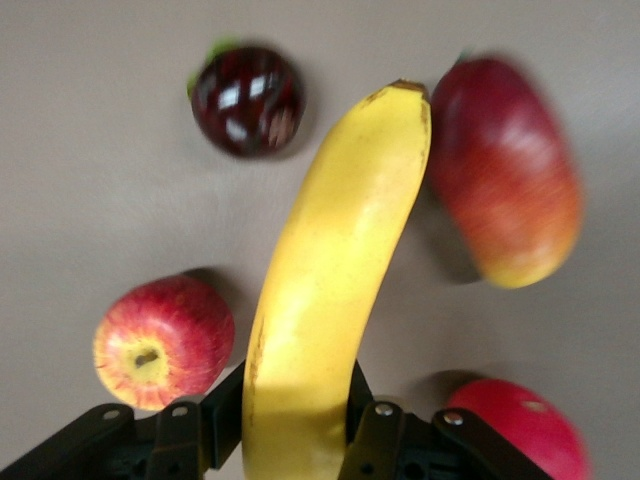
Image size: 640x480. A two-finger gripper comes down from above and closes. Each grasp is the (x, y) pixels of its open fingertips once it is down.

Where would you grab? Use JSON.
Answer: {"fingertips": [[215, 167], [298, 44]]}

